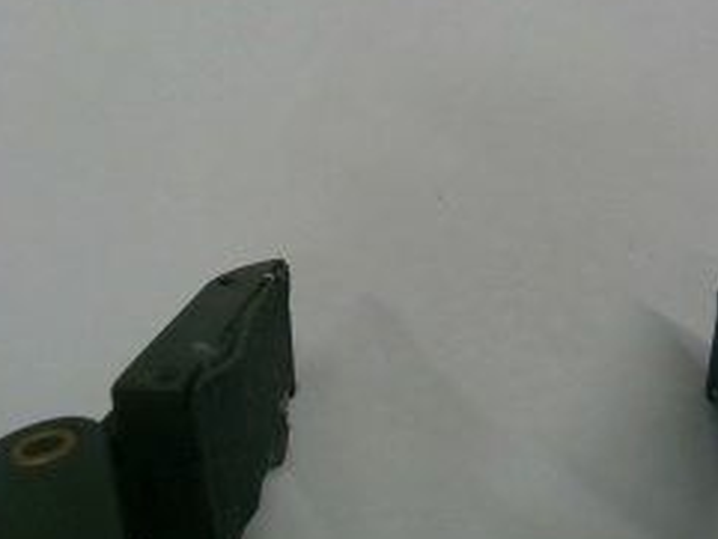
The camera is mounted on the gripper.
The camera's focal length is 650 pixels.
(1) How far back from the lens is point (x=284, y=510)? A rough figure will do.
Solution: Approx. 11 cm
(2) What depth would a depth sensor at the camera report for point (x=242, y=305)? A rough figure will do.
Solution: Approx. 8 cm
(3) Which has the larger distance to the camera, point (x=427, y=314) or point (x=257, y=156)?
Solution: Point (x=257, y=156)
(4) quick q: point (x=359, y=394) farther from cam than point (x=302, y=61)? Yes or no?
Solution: No
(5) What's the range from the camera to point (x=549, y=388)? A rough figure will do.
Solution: Approx. 11 cm
